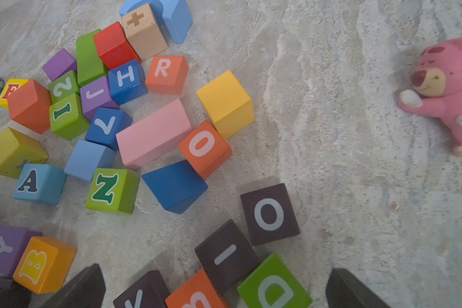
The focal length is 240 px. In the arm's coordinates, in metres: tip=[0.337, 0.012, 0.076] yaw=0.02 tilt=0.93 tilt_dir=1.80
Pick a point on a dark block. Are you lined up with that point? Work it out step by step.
Dark block: pixel (228, 257)
Where the gripper would land, going straight down: (237, 274)
Error right in the image ≈ -0.005 m
Error up in the image ≈ 0.008 m
Image right, in the arm's axes = (cos(yaw), sin(yaw)) = (cos(0.02), sin(0.02)) = (1.000, 0.020)
Image up, in the arm's axes = (-sin(yaw), cos(yaw)) = (-0.020, 1.000)
Move = error right · image right + error up · image up = -0.005 · (1.000, 0.020) + 0.008 · (-0.020, 1.000) = (-0.005, 0.008) m
New position = tip + move = (0.337, 0.012) + (-0.005, 0.008) = (0.332, 0.020) m
Length of the move = √((-0.005)² + 0.008²) = 0.009 m
Lined up (within 0.02 m)? 0.009 < 0.02, so yes
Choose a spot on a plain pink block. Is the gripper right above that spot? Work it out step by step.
Plain pink block: pixel (146, 140)
Where the gripper would land, going straight down: (237, 274)
Error right in the image ≈ -0.070 m
Error up in the image ≈ 0.086 m
Image right, in the arm's axes = (cos(yaw), sin(yaw)) = (cos(0.02), sin(0.02)) = (1.000, 0.020)
Image up, in the arm's axes = (-sin(yaw), cos(yaw)) = (-0.020, 1.000)
Move = error right · image right + error up · image up = -0.070 · (1.000, 0.020) + 0.086 · (-0.020, 1.000) = (-0.072, 0.085) m
New position = tip + move = (0.337, 0.012) + (-0.072, 0.085) = (0.265, 0.097) m
Length of the move = √((-0.072)² + 0.085²) = 0.111 m
Lined up (within 0.02 m)? 0.111 ≥ 0.02, so no
